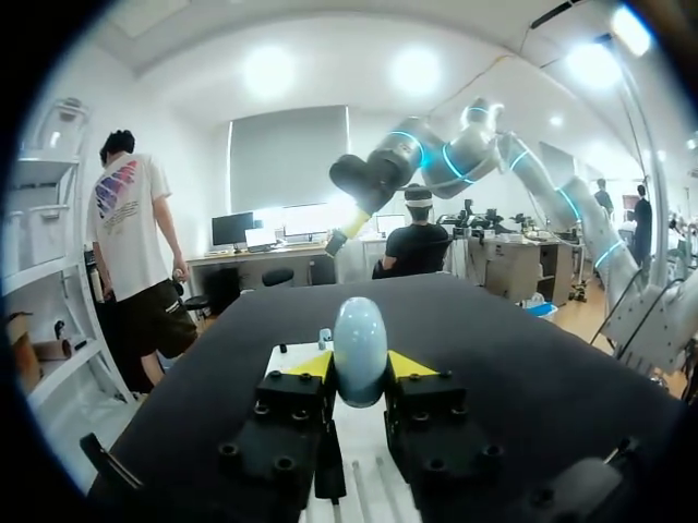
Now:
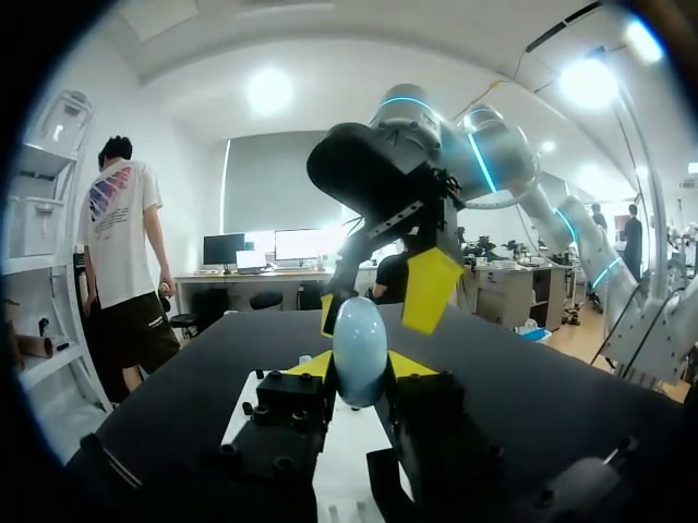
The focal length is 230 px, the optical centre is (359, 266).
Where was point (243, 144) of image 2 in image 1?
[246, 124]
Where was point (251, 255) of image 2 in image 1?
[260, 233]
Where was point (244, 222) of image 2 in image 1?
[252, 200]
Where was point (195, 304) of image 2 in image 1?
[207, 285]
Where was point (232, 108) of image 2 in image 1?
[232, 90]
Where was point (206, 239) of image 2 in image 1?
[214, 220]
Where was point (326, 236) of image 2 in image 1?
[333, 211]
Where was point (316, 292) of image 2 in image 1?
[327, 266]
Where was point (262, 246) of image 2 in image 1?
[271, 223]
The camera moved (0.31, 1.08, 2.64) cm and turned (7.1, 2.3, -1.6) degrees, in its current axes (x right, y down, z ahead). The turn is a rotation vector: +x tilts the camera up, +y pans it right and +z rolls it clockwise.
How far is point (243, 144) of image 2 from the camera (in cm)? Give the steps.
In image 1: (246, 124)
Lens distortion: too large to triangulate
Estimated depth ≈ 242.6 cm
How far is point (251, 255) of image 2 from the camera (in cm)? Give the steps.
In image 1: (260, 233)
Lens distortion: too large to triangulate
Estimated depth ≈ 206.1 cm
